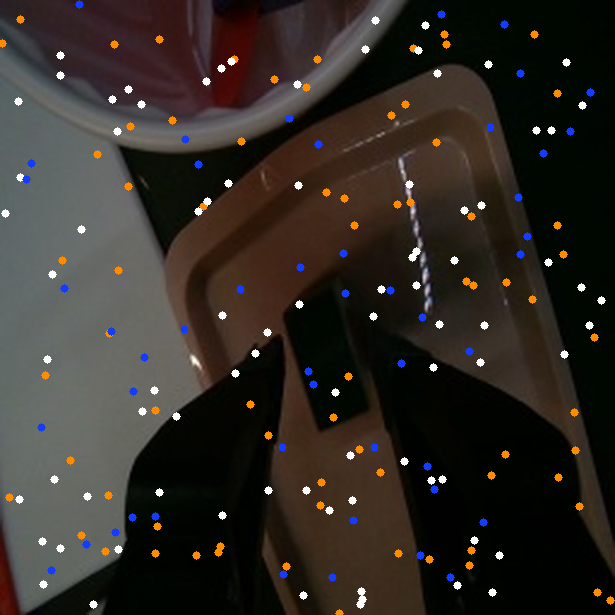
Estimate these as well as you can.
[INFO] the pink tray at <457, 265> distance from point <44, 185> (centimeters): 19
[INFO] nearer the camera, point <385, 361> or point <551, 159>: point <385, 361>
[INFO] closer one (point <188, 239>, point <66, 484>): point <188, 239>
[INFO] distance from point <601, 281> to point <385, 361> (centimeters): 11
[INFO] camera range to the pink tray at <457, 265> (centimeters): 16
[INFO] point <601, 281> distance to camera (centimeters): 16
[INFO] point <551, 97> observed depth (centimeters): 15
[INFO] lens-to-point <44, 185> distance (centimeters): 17
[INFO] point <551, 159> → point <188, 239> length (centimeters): 15
